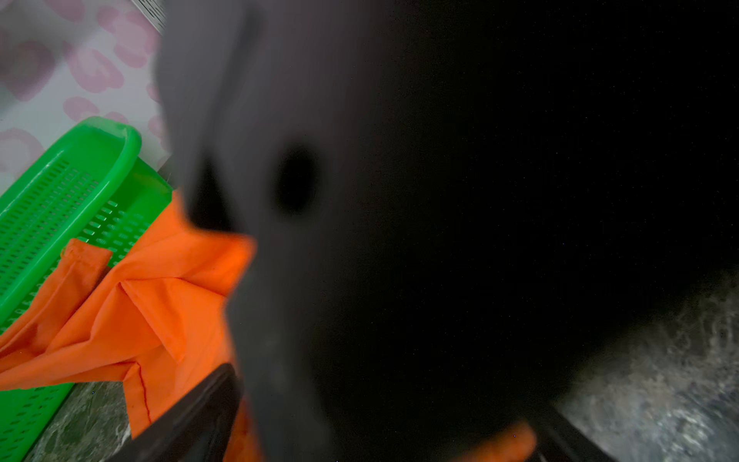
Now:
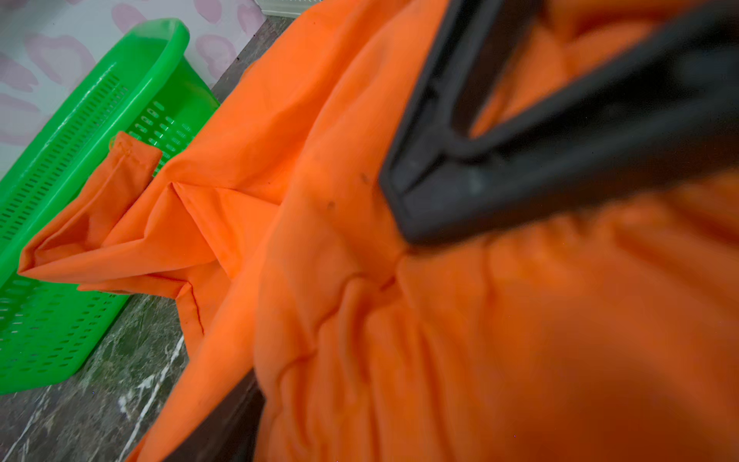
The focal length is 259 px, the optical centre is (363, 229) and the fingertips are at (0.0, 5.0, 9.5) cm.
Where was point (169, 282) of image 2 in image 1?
[116, 367]
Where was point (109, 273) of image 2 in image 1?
[54, 375]
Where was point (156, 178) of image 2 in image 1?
[105, 278]
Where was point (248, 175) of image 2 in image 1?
[194, 267]
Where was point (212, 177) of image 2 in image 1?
[159, 272]
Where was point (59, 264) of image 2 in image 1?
[7, 375]
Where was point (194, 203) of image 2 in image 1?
[141, 297]
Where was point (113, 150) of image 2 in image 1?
[65, 258]
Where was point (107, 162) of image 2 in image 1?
[58, 271]
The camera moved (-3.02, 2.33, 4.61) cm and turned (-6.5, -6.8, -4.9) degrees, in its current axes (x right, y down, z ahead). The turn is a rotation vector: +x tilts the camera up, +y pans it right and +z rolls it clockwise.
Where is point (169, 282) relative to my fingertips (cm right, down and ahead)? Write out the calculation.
Match in image 1: (116, 367)
Lens distortion: small, but non-square pixels can throw off triangulation
Depth ≈ 21.8 cm
Right of the camera ≈ -16.3 cm
Down from the camera ≈ 4.2 cm
Offset = (right, down, depth) - fingertips = (-16.3, 4.2, 21.8) - (0.0, 5.0, 9.5) = (-16.3, -0.8, 12.3) cm
If I closed now, would that point be between the fingertips? no
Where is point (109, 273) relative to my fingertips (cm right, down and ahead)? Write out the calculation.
Match in image 1: (54, 375)
Lens distortion: small, but non-square pixels can throw off triangulation
Depth ≈ 16.9 cm
Right of the camera ≈ -16.6 cm
Down from the camera ≈ 2.7 cm
Offset = (right, down, depth) - fingertips = (-16.6, 2.7, 16.9) - (0.0, 5.0, 9.5) = (-16.6, -2.3, 7.4) cm
If I closed now, would that point be between the fingertips? no
